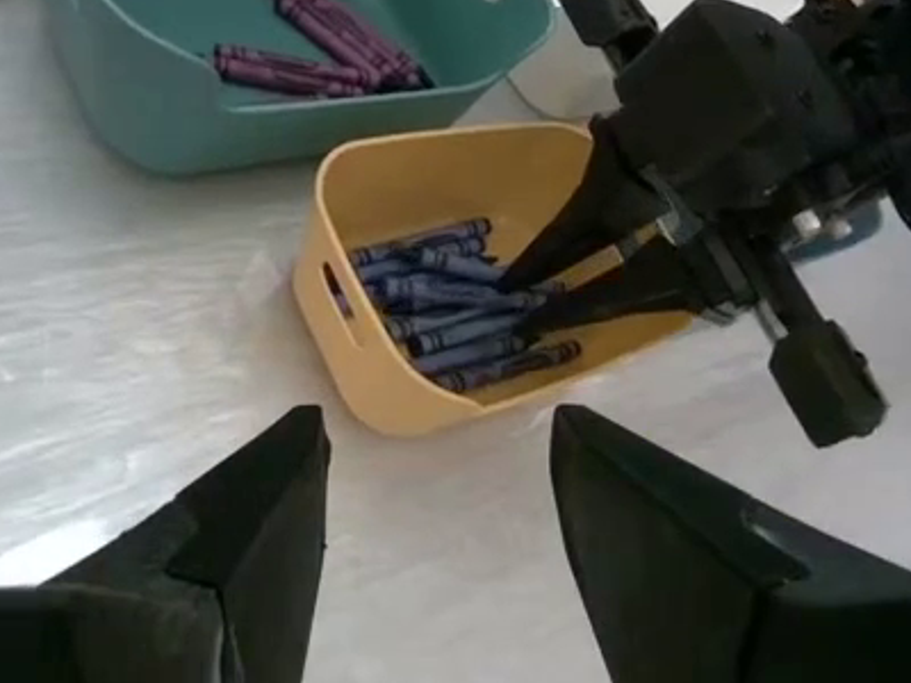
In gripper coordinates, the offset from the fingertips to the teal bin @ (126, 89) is nine centimetres left, four centimetres up and seventeen centimetres forward.
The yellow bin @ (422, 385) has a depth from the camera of twenty-four centimetres.
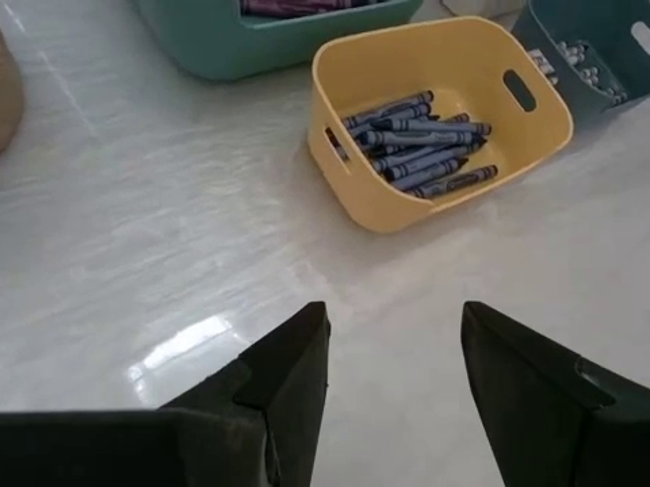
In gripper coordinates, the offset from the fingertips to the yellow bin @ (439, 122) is five centimetres right, three centimetres up and twenty-one centimetres forward.
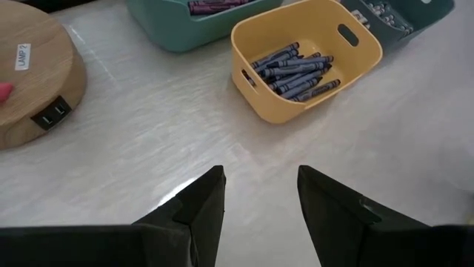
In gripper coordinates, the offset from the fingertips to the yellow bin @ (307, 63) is seven centimetres right, four centimetres up and twenty-one centimetres forward.
